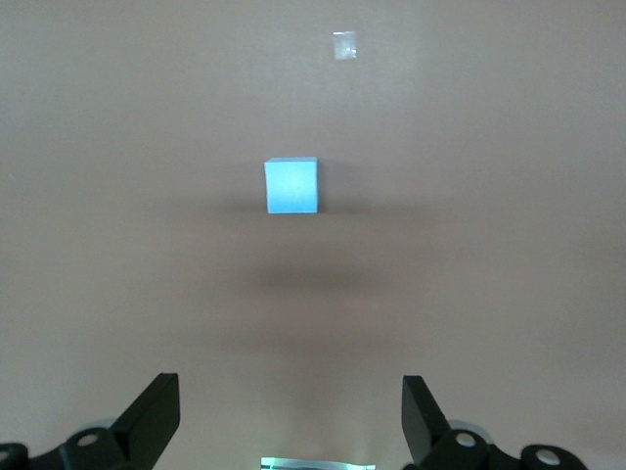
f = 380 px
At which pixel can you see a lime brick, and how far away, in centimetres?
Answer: No lime brick in view.
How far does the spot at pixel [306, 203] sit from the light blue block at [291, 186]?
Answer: 2.6 cm.
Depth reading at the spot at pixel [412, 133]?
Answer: 48.0 cm.
